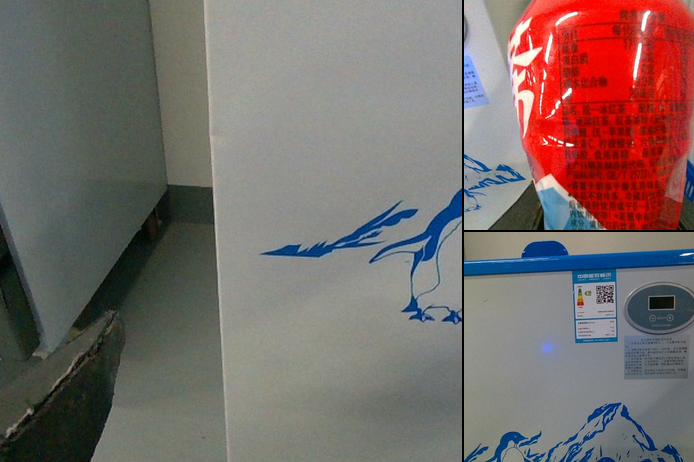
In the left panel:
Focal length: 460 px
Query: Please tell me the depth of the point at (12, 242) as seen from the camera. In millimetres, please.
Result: 564 mm
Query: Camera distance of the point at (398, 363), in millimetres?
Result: 386 mm
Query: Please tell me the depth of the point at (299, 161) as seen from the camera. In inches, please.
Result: 12.2 in
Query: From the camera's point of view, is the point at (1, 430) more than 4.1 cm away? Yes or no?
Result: Yes
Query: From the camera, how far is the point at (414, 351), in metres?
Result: 0.377 m
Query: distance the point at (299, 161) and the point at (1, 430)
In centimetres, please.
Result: 26.7 cm
